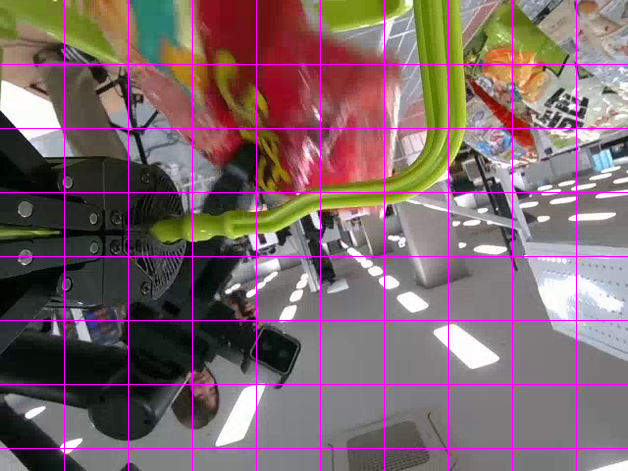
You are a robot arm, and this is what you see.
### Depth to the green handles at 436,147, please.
0.138 m

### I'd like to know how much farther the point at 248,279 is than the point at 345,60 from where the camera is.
8.704 m

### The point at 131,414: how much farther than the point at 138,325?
0.067 m

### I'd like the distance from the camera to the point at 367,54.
0.177 m

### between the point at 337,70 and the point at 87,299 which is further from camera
the point at 337,70

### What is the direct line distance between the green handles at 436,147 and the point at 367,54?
0.068 m

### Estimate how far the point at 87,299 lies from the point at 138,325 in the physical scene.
0.200 m

